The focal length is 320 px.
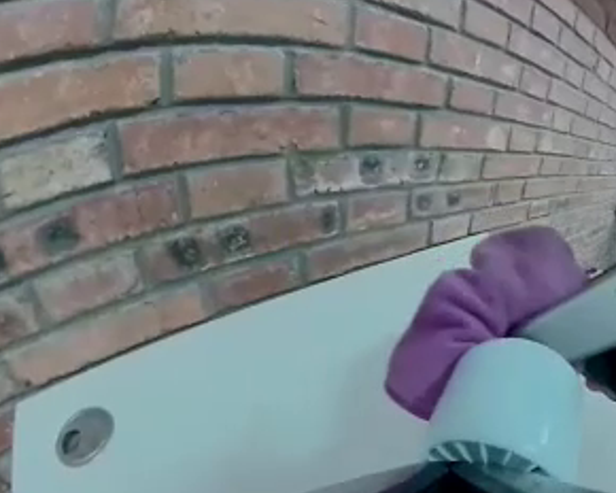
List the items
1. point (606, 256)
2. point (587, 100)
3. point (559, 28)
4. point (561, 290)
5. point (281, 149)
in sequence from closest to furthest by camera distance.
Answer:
point (561, 290)
point (281, 149)
point (559, 28)
point (587, 100)
point (606, 256)

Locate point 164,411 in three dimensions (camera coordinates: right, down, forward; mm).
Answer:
(-151, 151, 306)

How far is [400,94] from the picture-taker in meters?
0.417

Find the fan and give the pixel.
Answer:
(512, 400)

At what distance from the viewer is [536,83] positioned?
0.519 metres

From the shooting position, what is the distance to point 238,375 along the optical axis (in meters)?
0.340

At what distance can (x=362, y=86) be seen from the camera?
39.1cm

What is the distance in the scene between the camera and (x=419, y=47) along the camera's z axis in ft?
1.303

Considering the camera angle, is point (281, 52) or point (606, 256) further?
point (606, 256)

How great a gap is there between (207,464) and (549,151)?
0.872 meters

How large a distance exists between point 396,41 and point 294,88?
0.148 meters

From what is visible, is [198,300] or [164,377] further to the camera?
[198,300]

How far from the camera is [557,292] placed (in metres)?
0.126

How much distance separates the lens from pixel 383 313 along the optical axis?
41.1cm

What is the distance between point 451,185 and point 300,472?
0.488 metres

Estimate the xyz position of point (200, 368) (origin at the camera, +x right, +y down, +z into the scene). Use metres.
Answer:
(-0.122, 0.126, 0.351)

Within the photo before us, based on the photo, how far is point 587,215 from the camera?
92.4 cm

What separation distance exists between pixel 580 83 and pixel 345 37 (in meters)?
0.672
